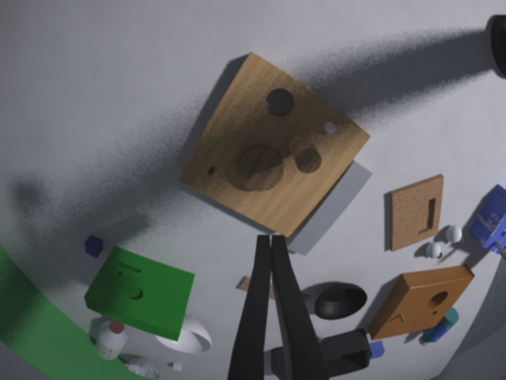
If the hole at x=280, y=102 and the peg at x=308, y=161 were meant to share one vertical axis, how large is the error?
0.041 m
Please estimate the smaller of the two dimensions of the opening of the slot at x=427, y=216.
0.026 m
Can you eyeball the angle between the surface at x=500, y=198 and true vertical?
0 degrees
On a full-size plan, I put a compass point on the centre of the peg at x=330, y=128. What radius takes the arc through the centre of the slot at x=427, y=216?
0.202 m
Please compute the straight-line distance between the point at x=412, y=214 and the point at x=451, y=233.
0.095 m
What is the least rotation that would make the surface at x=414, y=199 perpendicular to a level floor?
90 degrees
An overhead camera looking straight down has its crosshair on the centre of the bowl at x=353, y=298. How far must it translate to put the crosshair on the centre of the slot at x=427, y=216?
0.181 m
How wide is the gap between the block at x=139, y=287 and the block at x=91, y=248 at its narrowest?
0.022 m
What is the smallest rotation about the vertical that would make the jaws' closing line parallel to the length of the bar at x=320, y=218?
62 degrees
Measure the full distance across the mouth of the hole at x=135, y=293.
0.021 m
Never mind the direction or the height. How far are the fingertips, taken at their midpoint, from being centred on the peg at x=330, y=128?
0.078 m
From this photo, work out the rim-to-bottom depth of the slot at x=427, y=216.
0.007 m
